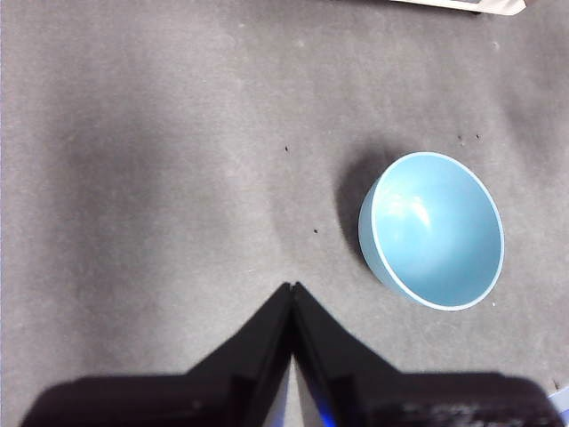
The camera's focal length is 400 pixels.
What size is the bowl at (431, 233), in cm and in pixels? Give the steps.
Physical size: about 11.6 cm
Edge pixels: (367, 194), (501, 265)
Size in the image = sqrt((501 - 367)^2 + (265 - 194)^2) = 152 px
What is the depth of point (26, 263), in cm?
25.0
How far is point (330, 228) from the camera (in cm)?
33.2
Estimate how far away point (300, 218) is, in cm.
32.4
